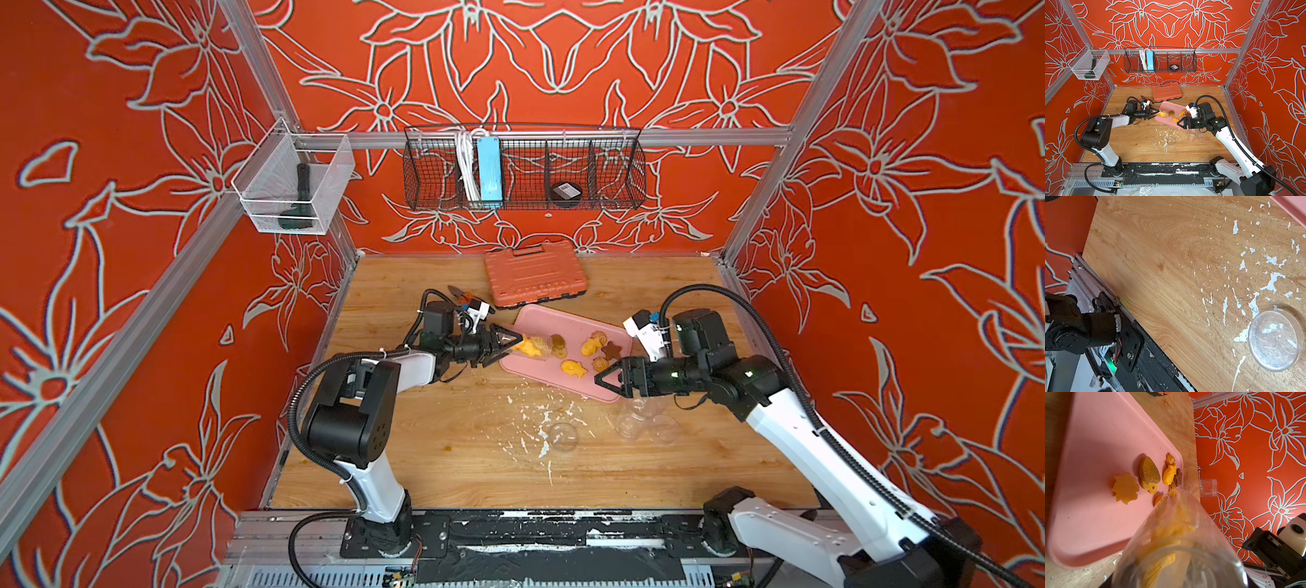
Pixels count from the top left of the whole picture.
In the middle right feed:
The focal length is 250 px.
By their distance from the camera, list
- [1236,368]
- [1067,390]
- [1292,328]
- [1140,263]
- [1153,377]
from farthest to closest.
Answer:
[1067,390] > [1140,263] > [1153,377] > [1236,368] > [1292,328]

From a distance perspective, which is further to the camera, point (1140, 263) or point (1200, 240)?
point (1140, 263)

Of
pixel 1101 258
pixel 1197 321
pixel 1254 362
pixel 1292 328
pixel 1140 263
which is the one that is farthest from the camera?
pixel 1101 258

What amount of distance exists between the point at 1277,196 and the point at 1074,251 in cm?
64.0

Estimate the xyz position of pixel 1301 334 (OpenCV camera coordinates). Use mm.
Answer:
(142, 42, 269)

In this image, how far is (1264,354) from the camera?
0.29m

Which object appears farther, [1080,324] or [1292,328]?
[1080,324]

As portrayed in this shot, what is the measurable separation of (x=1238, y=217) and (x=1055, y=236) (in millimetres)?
571

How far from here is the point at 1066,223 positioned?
73.5cm

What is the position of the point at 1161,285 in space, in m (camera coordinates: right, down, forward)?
(-0.021, -0.018, 0.472)

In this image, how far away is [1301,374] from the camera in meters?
0.27

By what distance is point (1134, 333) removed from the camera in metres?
0.52

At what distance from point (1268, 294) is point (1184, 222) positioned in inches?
7.88

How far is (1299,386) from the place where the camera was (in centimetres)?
27.4

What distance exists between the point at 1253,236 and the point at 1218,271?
0.240 feet

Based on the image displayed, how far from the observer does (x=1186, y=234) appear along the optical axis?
0.43m

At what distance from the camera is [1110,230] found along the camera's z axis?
639 mm

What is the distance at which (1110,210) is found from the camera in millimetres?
647

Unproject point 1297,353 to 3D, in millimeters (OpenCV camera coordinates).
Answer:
(134, 61, 266)

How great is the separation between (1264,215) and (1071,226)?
1.960ft

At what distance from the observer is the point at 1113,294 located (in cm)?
60.5

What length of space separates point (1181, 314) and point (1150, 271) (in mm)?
118
